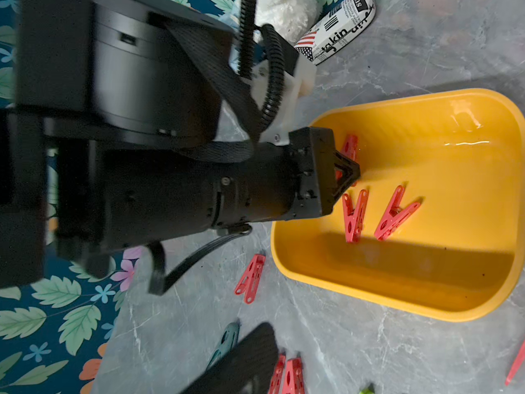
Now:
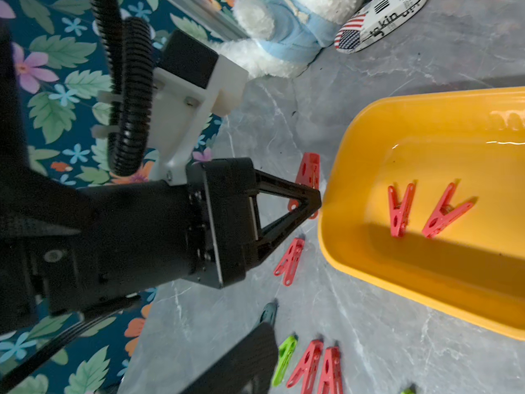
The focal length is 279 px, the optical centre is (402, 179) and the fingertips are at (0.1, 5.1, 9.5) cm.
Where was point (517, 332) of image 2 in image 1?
[462, 318]
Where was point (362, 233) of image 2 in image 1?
[319, 242]
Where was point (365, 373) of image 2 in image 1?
[326, 380]
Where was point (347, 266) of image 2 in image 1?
[307, 276]
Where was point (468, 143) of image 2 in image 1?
[414, 146]
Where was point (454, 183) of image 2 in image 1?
[403, 185]
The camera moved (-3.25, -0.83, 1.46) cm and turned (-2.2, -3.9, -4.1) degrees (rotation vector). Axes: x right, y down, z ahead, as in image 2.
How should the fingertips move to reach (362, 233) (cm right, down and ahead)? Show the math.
In image 1: (319, 242)
Lens distortion: small
With the camera's turn undone = (319, 242) rotated by (2.2, 3.9, 4.1) degrees = (336, 225)
Disparity in x = 336 - 362 = -26 px
Pixels from centre = 336 - 402 = -66 px
Depth = (focal length × move right - pixels from centre × move ahead) / disparity = (279 × (-3.25) - (-66) × 1.46) / (-26) = (-906.75 - (-96.36)) / (-26) = -810.39 / (-26) = 31.2 cm
Right of the camera ≈ -4.5 cm
Down from the camera ≈ 5.6 cm
Offset = (right, down, depth) - fingertips = (-4.5, 5.6, 31.2) - (0.1, 5.1, 9.5) = (-4.6, 0.5, 21.7) cm
Between the fingers? no
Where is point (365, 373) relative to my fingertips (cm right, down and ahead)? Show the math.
In image 1: (326, 380)
Lens distortion: small
With the camera's turn undone = (326, 380) rotated by (2.2, 3.9, 4.1) degrees = (335, 356)
Disparity in x = 335 - 365 = -30 px
Pixels from centre = 335 - 402 = -67 px
Depth = (focal length × move right - pixels from centre × move ahead) / disparity = (279 × (-3.25) - (-67) × 1.46) / (-30) = (-906.75 - (-97.82)) / (-30) = -808.93 / (-30) = 27.0 cm
Right of the camera ≈ -3.7 cm
Down from the camera ≈ 17.6 cm
Offset = (right, down, depth) - fingertips = (-3.7, 17.6, 27.0) - (0.1, 5.1, 9.5) = (-3.8, 12.5, 17.5) cm
Between the fingers? no
